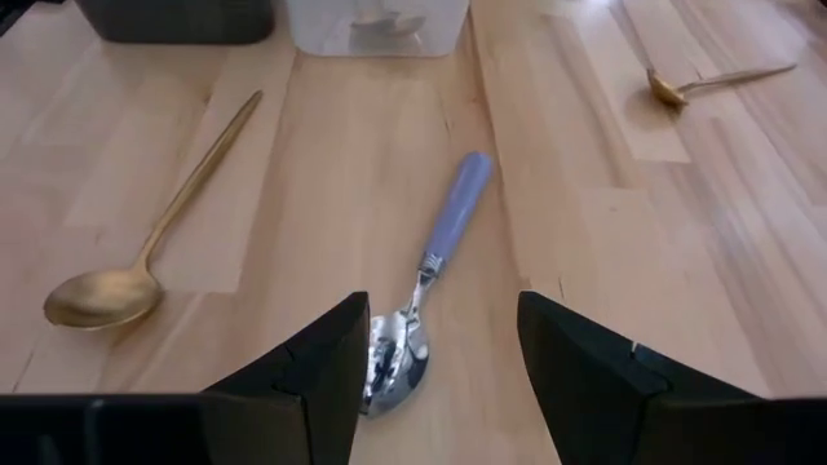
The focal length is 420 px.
What's the sideways correction so the jaws line up with the dark container @ column 136, row 21 (centimetres)? A rough figure will do.
Answer:
left 20
To line the hand up with the lavender handle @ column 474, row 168, how far left or right, and how far up or down (centimetres)? A rough figure will do.
Answer:
right 3, up 1
State whether the gold spoon @ column 101, row 299 appears left or right of the gripper.
Answer:
left
